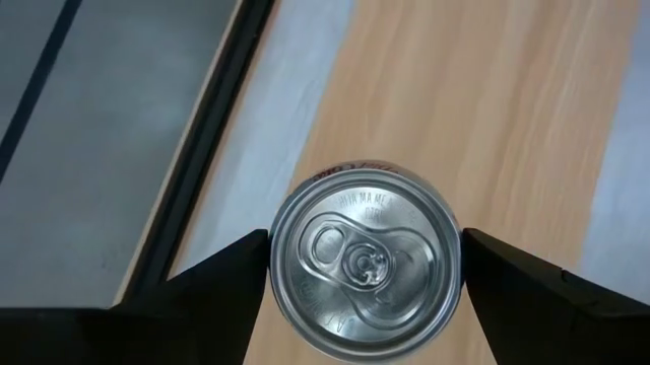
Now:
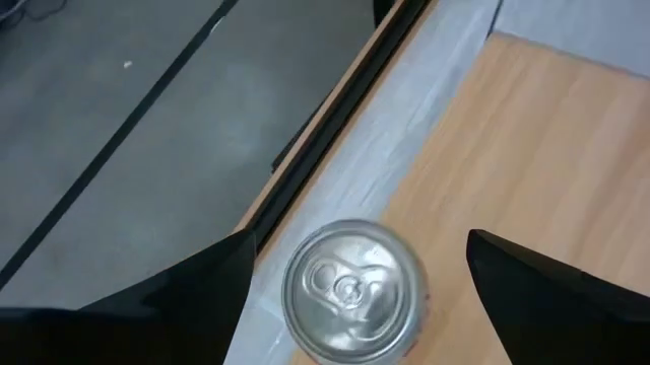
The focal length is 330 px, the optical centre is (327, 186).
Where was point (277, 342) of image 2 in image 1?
hidden
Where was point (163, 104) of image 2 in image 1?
[60, 78]
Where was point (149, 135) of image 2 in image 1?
[56, 116]
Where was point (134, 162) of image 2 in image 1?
[48, 151]
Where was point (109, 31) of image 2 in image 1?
out of view
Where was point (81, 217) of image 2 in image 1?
[3, 224]
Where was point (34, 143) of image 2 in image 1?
out of view
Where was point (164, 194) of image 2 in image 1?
[94, 177]
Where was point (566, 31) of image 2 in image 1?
out of view
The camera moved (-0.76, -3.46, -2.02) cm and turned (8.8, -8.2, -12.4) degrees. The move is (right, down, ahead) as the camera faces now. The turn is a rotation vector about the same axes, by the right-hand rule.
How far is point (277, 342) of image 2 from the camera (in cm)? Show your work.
In image 1: hidden, so can't triangulate
Depth by eye ≈ 28.2 cm
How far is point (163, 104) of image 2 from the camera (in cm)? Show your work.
In image 1: (60, 78)
Lens distortion: small
Corrected for the turn = (60, 78) rotated by (-8.8, 8.2, 12.4) degrees = (159, 96)
Parallax in y = 96 - 104 = -8 px, too small to triangulate
Depth by eye ≈ 148.1 cm
